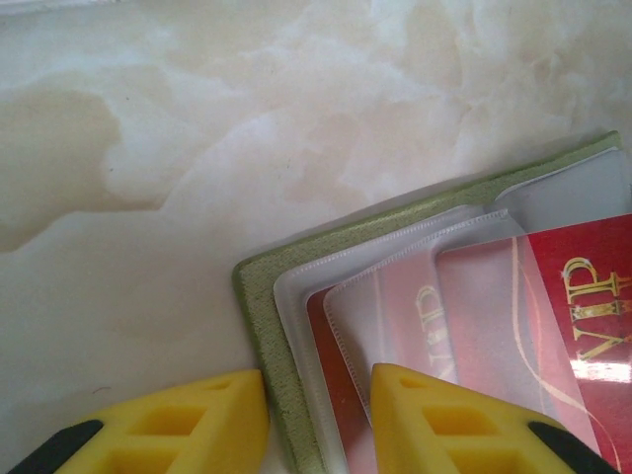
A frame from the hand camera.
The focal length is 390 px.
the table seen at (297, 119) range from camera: 3.7 in
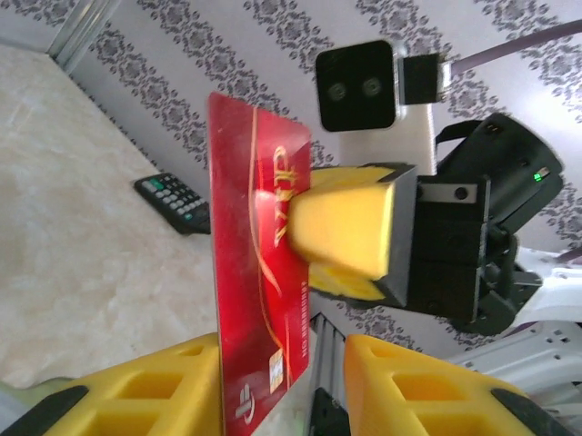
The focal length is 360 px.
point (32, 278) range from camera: 12.7 in
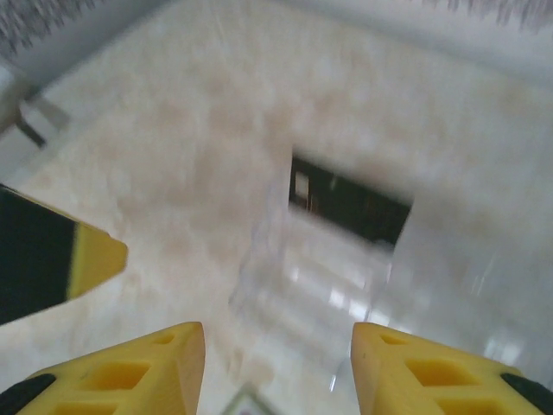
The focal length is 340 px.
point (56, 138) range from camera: 18.0 in
